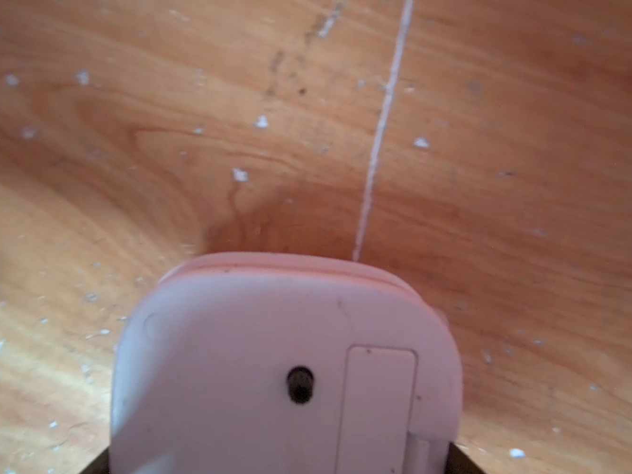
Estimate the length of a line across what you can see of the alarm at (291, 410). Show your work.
Real size ≈ 8.6 cm
Opposite edges: (111, 410), (461, 410)
Apparent size = 461 - 111 = 350 px
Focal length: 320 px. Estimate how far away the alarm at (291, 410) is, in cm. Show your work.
Distance = focal length × real size / apparent size = 320 × 8.6 / 350 = 7.9 cm
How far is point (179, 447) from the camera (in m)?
0.079
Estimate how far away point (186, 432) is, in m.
0.078
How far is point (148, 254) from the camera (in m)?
0.120
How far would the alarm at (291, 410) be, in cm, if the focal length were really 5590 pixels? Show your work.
Distance = focal length × real size / apparent size = 5590 × 8.6 / 350 = 137.4 cm
